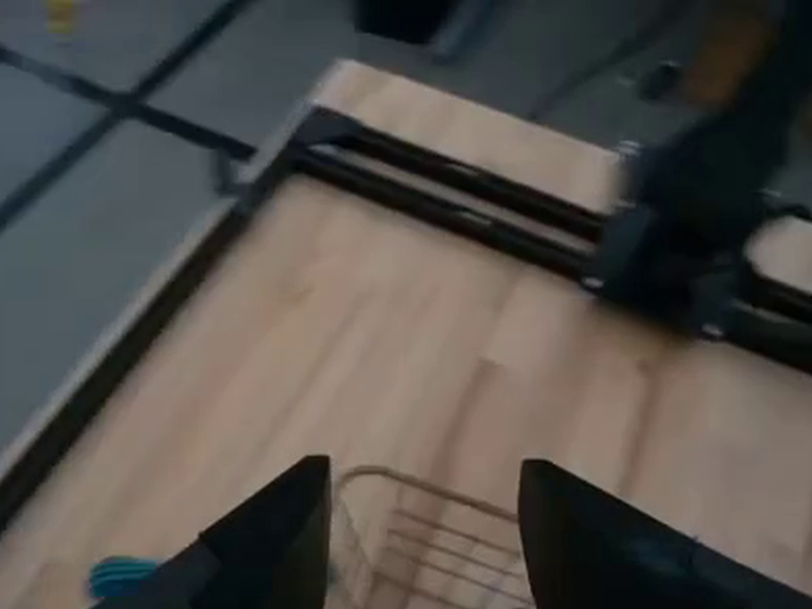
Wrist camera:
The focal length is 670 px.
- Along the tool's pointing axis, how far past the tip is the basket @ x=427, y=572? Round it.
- Close to 30 cm.
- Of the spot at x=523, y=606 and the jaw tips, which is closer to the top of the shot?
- The jaw tips are nearer the top of the shot than the spot at x=523, y=606.
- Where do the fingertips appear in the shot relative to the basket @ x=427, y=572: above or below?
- In the shot, the fingertips are above the basket @ x=427, y=572.
